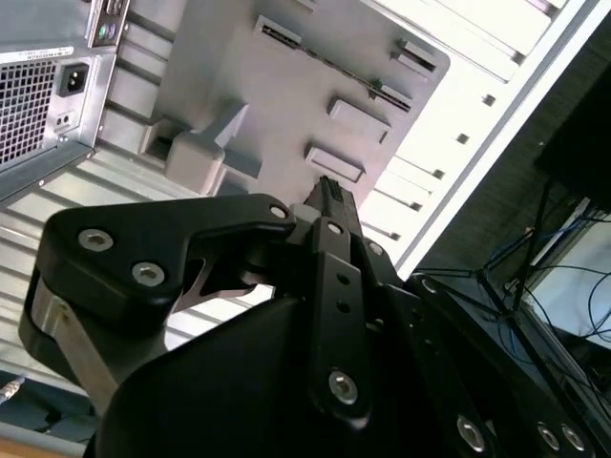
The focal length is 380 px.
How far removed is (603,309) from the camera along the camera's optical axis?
129.2 cm

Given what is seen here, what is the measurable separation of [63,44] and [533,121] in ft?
4.074

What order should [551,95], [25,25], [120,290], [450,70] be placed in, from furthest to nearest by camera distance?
[551,95]
[450,70]
[25,25]
[120,290]

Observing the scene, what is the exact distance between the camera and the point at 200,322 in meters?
0.463

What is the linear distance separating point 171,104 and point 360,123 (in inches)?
6.70

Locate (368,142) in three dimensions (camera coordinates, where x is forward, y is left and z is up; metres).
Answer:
(0.349, -0.060, 0.077)

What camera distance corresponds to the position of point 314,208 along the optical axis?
0.149 m

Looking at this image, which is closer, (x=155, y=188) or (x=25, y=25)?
(x=25, y=25)

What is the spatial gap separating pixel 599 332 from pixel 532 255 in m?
0.514

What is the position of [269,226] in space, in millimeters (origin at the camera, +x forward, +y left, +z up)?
(109, 10, 0)

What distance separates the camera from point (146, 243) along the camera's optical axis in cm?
8.2

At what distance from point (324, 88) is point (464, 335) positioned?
10.62 inches

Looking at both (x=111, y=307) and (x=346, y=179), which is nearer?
(x=111, y=307)

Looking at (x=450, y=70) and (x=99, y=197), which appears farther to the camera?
(x=99, y=197)

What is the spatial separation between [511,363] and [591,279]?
144.5 cm

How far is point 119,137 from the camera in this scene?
35.9 centimetres

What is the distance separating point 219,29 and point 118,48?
0.287 feet

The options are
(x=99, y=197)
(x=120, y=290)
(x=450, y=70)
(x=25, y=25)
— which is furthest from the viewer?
(x=99, y=197)

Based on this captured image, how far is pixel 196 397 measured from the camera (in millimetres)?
60

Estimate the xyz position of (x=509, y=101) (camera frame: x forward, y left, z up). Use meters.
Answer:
(0.340, -0.186, 0.113)

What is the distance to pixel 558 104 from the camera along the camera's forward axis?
3.620 ft

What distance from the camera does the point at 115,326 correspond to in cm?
7.3

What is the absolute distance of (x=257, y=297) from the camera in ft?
1.486
